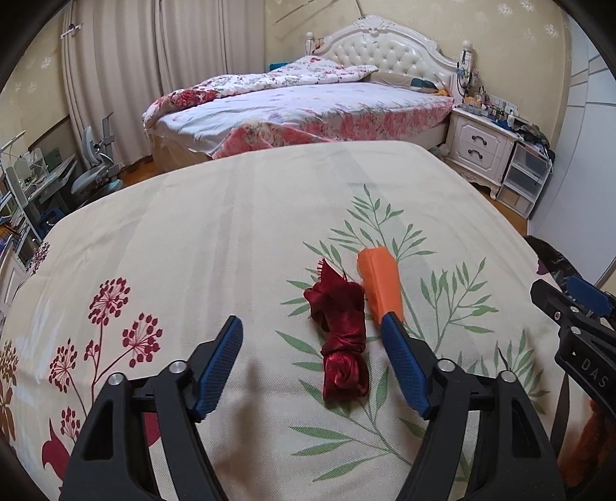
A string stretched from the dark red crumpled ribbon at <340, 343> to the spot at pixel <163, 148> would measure 1.82 m.
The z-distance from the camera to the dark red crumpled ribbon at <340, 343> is 0.11 m.
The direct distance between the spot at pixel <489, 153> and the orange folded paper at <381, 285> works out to 1.82 m.
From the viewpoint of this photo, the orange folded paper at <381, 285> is 0.14 m away.
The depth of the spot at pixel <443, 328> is 0.14 m.
